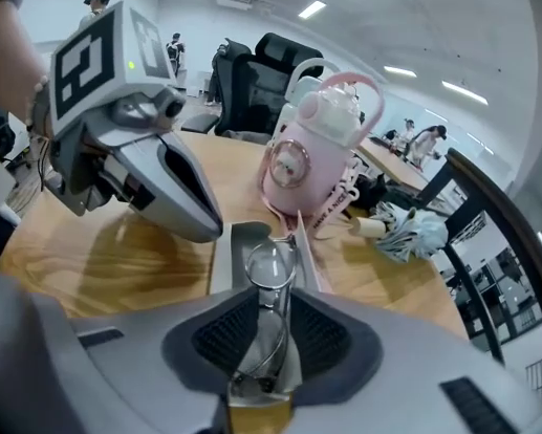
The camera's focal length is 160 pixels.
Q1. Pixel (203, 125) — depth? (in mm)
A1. 425 mm.

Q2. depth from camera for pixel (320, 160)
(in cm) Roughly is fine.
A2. 16 cm.

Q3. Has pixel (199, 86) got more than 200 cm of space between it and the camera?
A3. Yes.

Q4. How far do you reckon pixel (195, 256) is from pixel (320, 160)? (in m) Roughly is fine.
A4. 0.17 m.

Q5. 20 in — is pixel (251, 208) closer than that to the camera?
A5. Yes.

